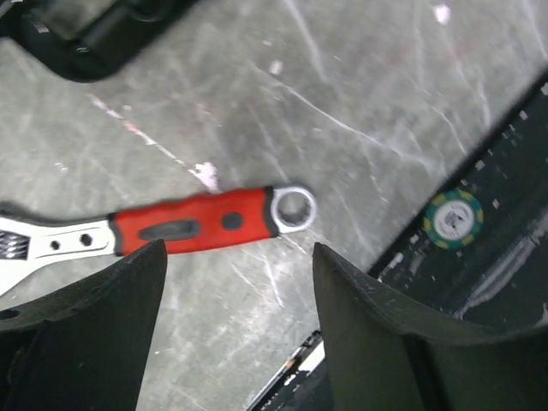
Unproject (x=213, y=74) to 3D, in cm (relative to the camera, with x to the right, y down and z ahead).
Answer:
(-3.8, -8.2, 22.8)

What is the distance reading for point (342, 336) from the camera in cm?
10.2

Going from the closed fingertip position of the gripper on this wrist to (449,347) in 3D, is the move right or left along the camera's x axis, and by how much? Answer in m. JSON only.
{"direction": "right", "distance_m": 0.037}

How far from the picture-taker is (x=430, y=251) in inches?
10.34

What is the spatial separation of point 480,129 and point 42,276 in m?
0.312

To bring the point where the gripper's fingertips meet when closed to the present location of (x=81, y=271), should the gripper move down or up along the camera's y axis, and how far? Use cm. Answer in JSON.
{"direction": "down", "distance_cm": 2.8}

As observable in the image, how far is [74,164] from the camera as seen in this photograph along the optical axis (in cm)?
23.3

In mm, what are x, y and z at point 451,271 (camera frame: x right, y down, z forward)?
(125, 46, 267)

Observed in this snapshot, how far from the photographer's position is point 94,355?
0.264 feet

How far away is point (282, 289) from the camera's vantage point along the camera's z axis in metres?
0.261

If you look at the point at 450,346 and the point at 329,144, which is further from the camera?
the point at 329,144

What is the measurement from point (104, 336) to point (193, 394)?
0.220 metres

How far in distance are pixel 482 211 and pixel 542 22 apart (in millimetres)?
122

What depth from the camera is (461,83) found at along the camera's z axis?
0.241 m

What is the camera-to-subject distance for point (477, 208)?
0.840 feet

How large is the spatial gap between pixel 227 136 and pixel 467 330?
0.191 meters

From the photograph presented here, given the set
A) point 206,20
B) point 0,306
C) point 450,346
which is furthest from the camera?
point 0,306

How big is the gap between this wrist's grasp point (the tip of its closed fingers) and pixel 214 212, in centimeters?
8.7

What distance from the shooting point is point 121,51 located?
20.6 centimetres

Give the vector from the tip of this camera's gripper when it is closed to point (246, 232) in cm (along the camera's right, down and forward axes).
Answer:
(-0.3, -0.1, 8.6)

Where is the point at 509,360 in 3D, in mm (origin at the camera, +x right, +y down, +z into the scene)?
(27, 18, 43)

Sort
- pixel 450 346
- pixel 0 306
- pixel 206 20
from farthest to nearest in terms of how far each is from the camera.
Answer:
pixel 0 306
pixel 206 20
pixel 450 346

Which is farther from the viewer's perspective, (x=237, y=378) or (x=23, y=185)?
(x=237, y=378)

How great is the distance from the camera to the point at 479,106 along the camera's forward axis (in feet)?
0.804

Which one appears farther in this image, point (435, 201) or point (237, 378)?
point (237, 378)

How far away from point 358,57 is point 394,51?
0.023 meters

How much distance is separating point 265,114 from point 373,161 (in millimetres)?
77
